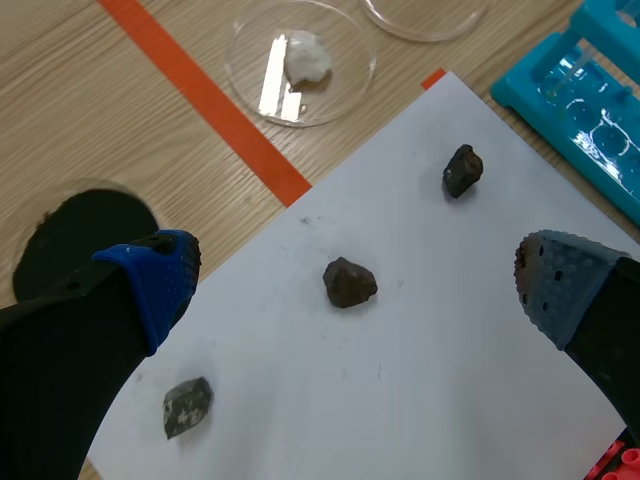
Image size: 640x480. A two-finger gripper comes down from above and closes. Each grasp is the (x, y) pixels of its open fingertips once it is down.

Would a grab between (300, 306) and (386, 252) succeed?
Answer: Yes

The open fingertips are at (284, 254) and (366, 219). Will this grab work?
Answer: No

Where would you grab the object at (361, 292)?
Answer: [[311, 255], [386, 311]]

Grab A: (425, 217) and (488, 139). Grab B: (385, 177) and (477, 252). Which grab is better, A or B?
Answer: A

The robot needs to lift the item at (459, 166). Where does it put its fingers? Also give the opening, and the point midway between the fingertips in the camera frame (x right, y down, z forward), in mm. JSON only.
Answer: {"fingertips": [[428, 153], [485, 200]], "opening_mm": 42, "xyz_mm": [77, -41, 227]}

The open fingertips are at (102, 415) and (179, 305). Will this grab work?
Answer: No

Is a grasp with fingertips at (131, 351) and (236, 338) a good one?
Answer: No

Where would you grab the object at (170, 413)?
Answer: [[151, 413], [232, 395]]

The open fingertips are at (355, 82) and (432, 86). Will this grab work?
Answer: No

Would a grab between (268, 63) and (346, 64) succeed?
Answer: Yes

